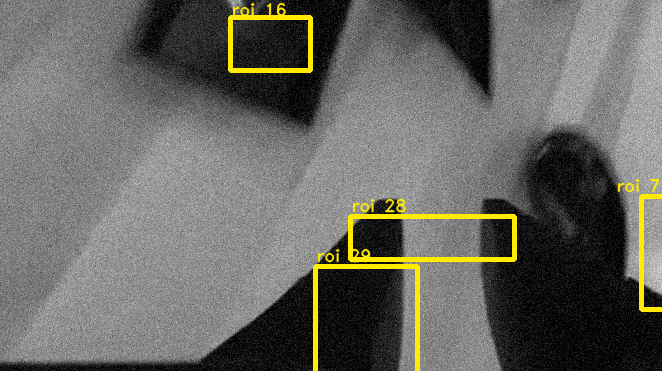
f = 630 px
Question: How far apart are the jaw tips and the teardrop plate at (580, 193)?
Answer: Distance is 17.1 centimeters.

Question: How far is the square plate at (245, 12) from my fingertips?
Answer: It's 13.3 centimeters.

